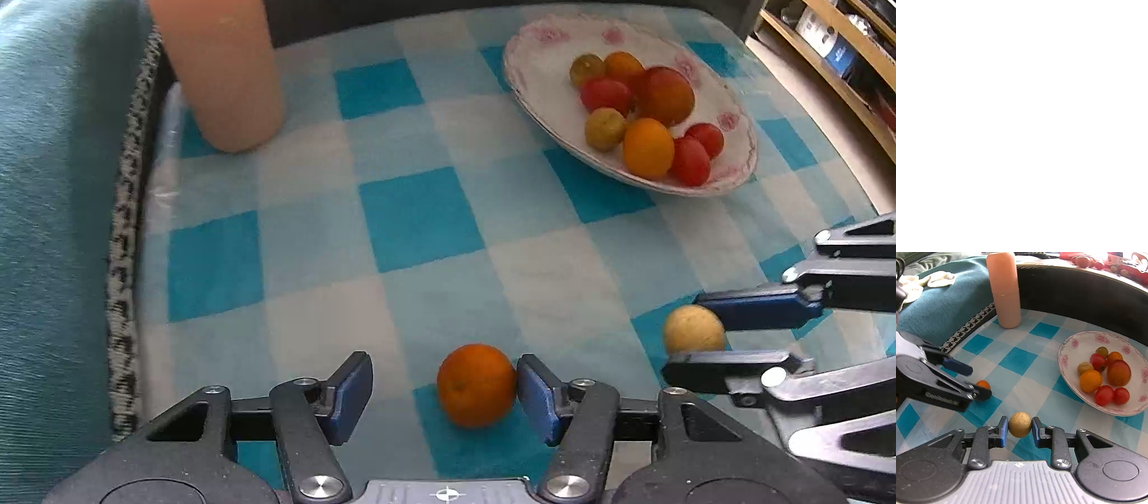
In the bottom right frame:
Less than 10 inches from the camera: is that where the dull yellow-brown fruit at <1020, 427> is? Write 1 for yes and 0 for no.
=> 1
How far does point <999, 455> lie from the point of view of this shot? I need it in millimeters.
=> 169 millimeters, roughly.
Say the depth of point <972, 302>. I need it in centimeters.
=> That's 29.4 centimeters.
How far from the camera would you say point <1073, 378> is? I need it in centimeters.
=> Its depth is about 21.6 centimeters.
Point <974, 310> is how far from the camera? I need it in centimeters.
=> Maybe 31.2 centimeters.
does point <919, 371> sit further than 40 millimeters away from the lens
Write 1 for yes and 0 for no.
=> 1
